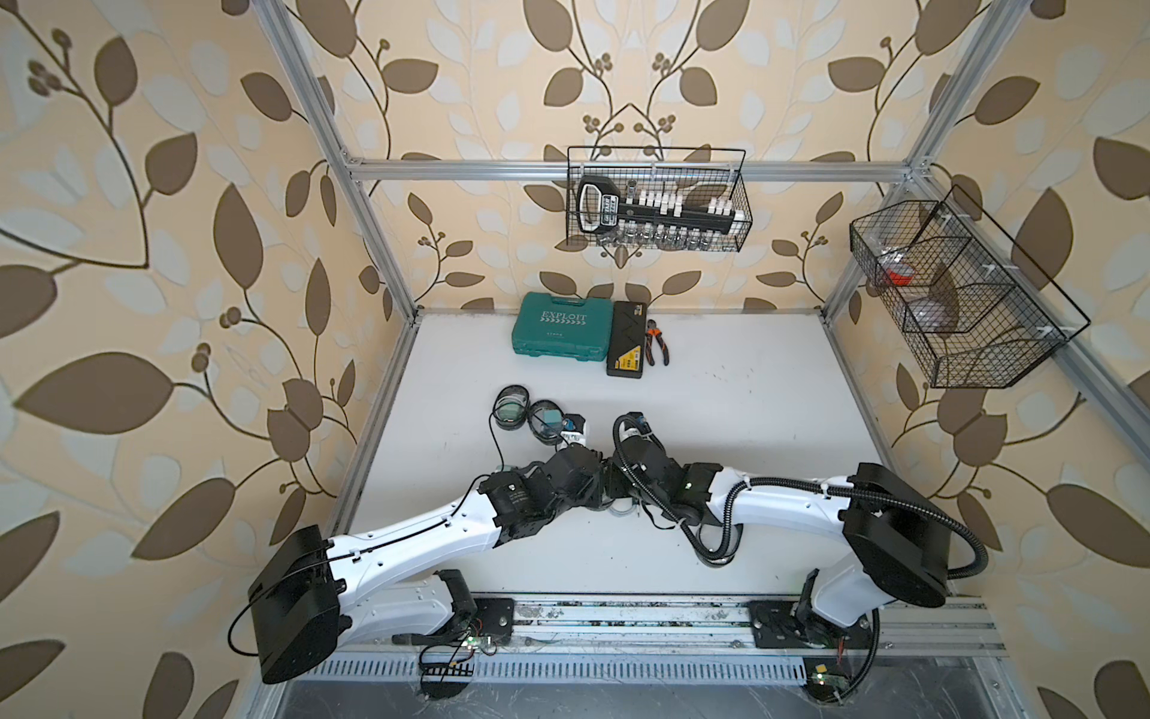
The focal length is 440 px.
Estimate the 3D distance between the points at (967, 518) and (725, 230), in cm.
70.5
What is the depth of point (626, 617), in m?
0.768
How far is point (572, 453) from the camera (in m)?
0.597
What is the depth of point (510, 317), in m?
1.218
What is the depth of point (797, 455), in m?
0.964
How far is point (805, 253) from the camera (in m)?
1.113
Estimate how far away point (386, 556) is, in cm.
46.3
